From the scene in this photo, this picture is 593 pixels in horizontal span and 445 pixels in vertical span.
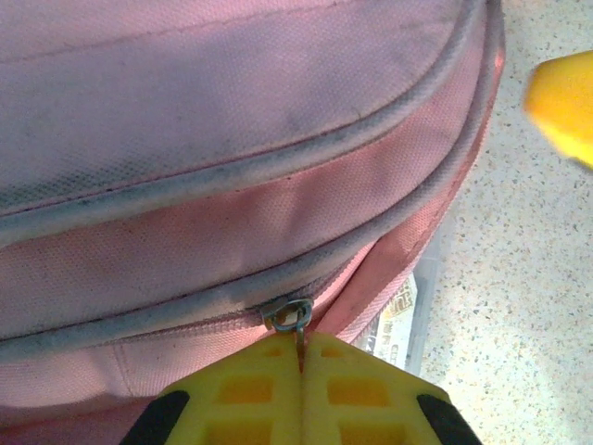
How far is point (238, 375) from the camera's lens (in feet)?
0.232

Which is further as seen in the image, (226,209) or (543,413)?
(543,413)

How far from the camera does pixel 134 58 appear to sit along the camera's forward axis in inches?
2.63

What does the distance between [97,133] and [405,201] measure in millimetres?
65

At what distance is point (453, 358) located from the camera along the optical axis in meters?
0.242

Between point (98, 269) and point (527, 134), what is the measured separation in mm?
281

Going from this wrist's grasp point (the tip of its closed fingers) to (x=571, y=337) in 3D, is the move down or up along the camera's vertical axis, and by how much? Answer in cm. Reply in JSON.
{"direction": "down", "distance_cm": 5.7}

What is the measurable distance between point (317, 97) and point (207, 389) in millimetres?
58

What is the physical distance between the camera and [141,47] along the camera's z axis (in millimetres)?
68

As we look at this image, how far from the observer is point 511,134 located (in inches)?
9.71

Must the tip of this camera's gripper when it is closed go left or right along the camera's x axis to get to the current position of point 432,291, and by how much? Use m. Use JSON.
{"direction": "right", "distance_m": 0.086}

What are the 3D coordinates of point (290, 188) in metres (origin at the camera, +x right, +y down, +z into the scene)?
(-0.001, -0.007, 0.073)

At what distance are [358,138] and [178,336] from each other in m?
0.058

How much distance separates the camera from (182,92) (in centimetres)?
6.5

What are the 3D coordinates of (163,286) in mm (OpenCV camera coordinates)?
(-26, 13, 71)

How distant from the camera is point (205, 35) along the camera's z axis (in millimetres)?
69

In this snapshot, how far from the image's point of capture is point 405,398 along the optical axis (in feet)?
0.202

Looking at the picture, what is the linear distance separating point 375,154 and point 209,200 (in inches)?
1.43

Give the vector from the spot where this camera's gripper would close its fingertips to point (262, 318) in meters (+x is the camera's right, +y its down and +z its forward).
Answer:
(-0.009, -0.013, -0.013)

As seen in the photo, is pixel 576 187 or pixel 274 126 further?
pixel 576 187

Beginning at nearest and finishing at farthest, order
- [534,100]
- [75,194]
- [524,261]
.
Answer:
[75,194], [534,100], [524,261]

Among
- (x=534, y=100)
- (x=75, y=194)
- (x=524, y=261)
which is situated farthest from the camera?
(x=524, y=261)

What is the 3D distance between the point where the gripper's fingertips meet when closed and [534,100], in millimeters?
107

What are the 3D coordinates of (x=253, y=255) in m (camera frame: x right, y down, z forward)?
(-0.009, 0.007, 0.073)

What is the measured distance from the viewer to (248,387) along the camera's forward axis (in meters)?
0.069

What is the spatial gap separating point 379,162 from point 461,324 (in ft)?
0.675

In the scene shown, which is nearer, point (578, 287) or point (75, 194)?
point (75, 194)
